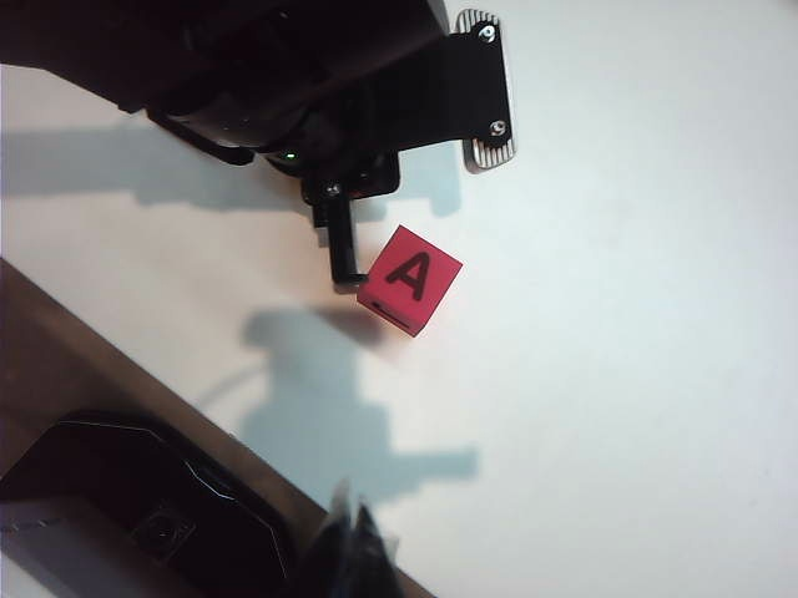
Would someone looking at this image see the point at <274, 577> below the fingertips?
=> Yes.
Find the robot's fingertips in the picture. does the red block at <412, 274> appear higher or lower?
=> Higher.
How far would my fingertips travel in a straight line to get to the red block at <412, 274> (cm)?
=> 28.0 cm.
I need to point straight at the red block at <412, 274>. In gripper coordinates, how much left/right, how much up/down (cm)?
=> 0.7 cm to the right, 9.9 cm down.
